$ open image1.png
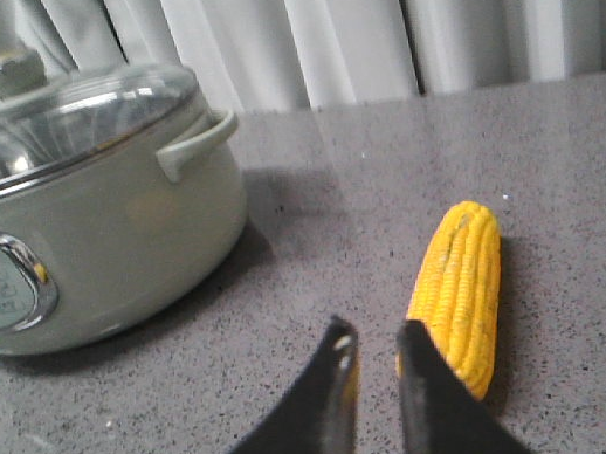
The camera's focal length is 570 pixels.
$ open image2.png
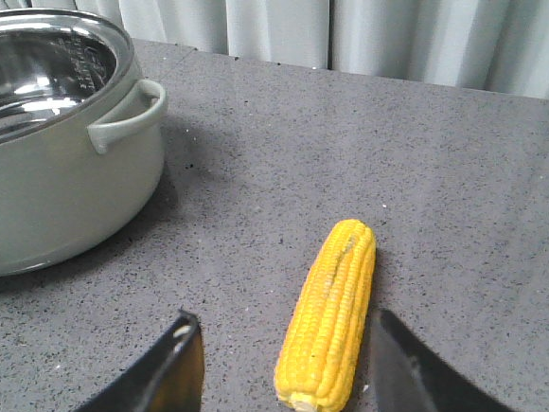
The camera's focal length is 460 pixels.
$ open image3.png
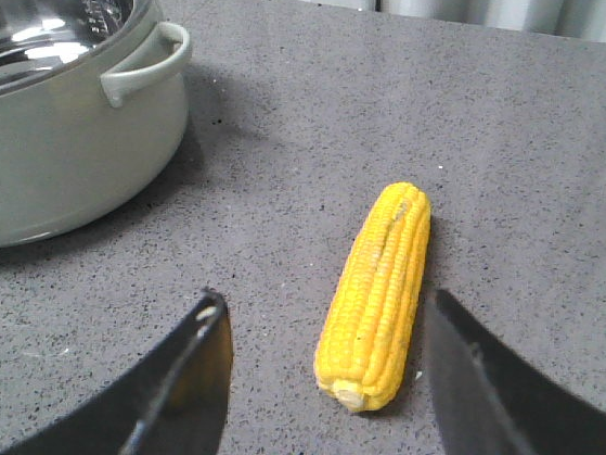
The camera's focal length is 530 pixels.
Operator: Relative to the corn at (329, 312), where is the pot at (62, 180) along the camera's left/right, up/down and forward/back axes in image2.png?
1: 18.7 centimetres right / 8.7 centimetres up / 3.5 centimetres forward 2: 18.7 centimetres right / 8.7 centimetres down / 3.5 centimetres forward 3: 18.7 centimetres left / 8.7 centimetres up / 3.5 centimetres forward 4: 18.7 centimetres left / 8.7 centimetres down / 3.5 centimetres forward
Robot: 3
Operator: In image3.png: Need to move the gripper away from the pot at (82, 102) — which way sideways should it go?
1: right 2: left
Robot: 1
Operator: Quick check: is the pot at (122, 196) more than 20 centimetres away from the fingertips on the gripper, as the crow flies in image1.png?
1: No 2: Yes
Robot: 2
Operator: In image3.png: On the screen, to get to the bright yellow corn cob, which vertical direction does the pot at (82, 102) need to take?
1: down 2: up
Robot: 1
